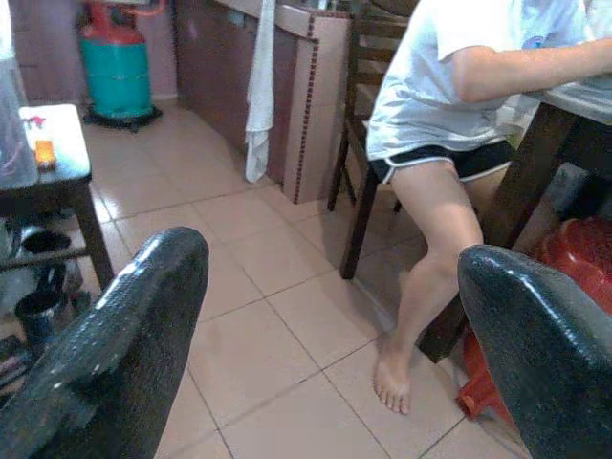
1. Work out whether the surface at column 477, row 302 or the surface at column 361, row 279 is the more distant one. Answer in a sentence.
Of the surface at column 477, row 302 and the surface at column 361, row 279, the more remote from the camera is the surface at column 361, row 279.
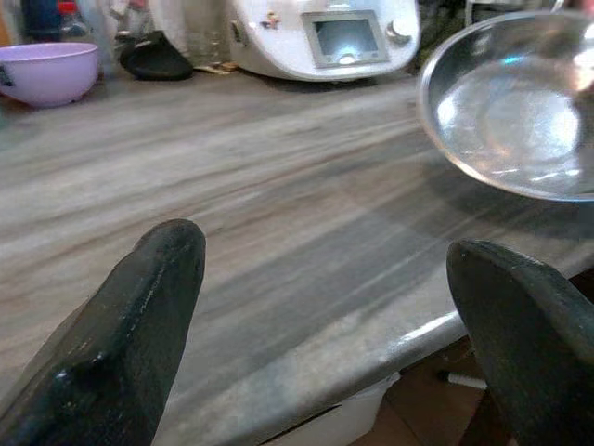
2. Work out whether the surface at column 400, row 415 or the surface at column 33, row 250 is the more distant one. Answer in a sentence.
Of the surface at column 400, row 415 and the surface at column 33, row 250, the more remote from the camera is the surface at column 400, row 415.
